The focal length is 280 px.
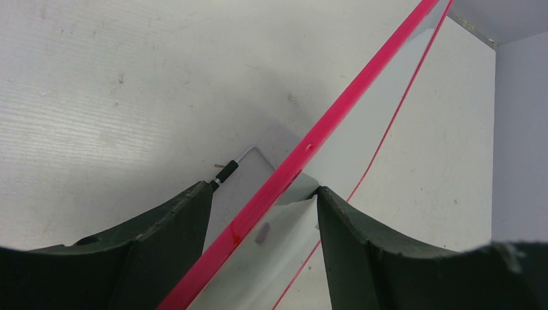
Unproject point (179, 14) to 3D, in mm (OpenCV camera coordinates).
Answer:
(-96, -148, 285)

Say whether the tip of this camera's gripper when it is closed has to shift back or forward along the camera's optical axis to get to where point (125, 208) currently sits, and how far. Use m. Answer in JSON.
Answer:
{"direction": "forward", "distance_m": 0.105}

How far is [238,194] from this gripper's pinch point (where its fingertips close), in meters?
0.171

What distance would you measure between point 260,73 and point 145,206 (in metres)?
0.194

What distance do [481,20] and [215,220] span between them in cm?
75.8

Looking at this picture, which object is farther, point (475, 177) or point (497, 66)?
point (497, 66)

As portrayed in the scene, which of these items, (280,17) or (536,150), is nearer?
(280,17)

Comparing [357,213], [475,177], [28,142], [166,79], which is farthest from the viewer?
[475,177]

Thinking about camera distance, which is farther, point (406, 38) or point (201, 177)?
point (201, 177)

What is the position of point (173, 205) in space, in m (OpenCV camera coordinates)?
(-0.038, 0.018, 0.108)

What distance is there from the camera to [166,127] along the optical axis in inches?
10.86

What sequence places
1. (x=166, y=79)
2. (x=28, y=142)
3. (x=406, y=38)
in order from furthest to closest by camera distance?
(x=166, y=79)
(x=28, y=142)
(x=406, y=38)

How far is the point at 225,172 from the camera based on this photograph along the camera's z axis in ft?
0.999

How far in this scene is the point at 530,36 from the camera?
68.8cm

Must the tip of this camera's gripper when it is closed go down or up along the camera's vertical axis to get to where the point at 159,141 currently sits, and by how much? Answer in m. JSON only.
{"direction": "up", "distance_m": 0.034}

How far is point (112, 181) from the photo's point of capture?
25.0 centimetres

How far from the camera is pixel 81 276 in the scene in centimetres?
5.0

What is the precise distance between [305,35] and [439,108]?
34.8cm

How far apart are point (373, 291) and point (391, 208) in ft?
1.457

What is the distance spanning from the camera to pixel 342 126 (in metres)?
0.132

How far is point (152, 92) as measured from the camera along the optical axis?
269mm

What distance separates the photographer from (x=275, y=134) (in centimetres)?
34.4

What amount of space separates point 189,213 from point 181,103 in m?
0.200

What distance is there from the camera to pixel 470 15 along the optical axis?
0.629 metres

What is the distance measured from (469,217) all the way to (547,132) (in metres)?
0.277

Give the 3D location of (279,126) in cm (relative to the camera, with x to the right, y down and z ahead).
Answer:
(0.9, -4.0, 34.8)

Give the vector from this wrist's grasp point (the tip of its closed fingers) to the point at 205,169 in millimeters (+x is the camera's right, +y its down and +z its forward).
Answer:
(-65, -5, 147)
